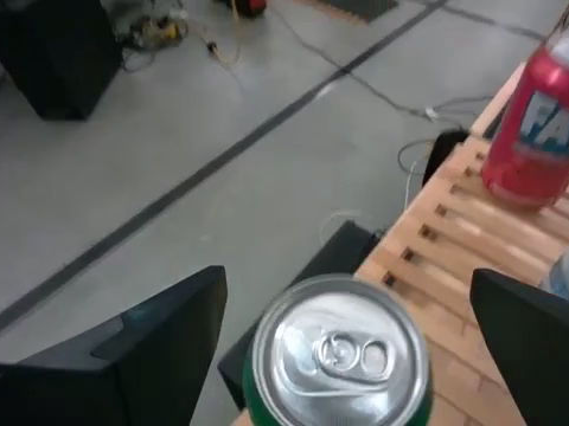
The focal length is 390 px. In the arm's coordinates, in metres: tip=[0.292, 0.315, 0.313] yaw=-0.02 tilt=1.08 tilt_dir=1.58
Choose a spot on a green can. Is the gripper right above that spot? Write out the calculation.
Green can: at (339, 354)
Going straight down, the gripper lands at: (349, 318)
Offset right in the picture ~ -0.004 m
Offset up in the picture ~ -0.012 m
Picture right, in the arm's axes = (cos(yaw), sin(yaw)) = (cos(-0.02), sin(-0.02)) = (1.000, -0.020)
Picture up, in the arm's axes = (-sin(yaw), cos(yaw)) = (0.020, 1.000)
Move = offset right * picture right + offset up * picture up = -0.004 * (1.000, -0.020) + (-0.012) * (0.020, 1.000) = (-0.004, -0.012) m
Target = tip + move = (0.292, 0.315) + (-0.004, -0.012) = (0.288, 0.303) m
Distance to move = sqrt((-0.004)**2 + (-0.012)**2) = 0.013 m
Lined up (within 0.02 m)? 0.013 < 0.02, so yes
